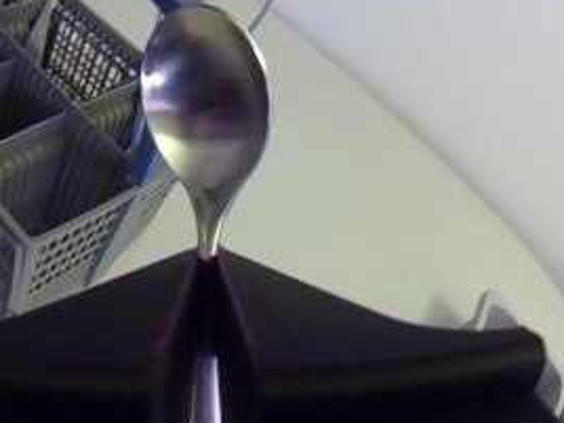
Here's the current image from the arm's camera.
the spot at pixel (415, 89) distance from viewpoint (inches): 27.5
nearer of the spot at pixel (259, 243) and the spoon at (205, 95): spoon at (205, 95)
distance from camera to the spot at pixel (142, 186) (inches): 9.0
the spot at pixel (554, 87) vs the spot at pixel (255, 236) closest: spot at pixel (255, 236)
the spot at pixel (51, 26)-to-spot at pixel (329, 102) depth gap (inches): 13.7
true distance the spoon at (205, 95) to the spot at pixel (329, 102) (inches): 22.1
